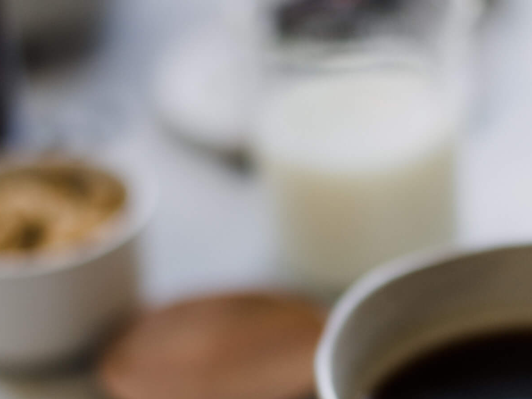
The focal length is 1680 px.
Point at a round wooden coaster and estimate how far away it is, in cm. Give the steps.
Position in the image: (214, 360)
Edge pixels: (102, 383), (317, 337)
Size in the image = sqrt((317 - 102)^2 + (383 - 337)^2) = 220 px
Physical size ≈ 6.5 cm
Depth = focal length * physical size / size in the image = 1680 * 6.5 / 220 = 49.6 cm
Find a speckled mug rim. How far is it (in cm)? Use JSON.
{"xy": [451, 255], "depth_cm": 44.2}
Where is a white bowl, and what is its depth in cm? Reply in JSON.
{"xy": [36, 283], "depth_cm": 48.9}
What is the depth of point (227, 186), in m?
0.60
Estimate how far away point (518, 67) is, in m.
0.66
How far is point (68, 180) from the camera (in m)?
0.54
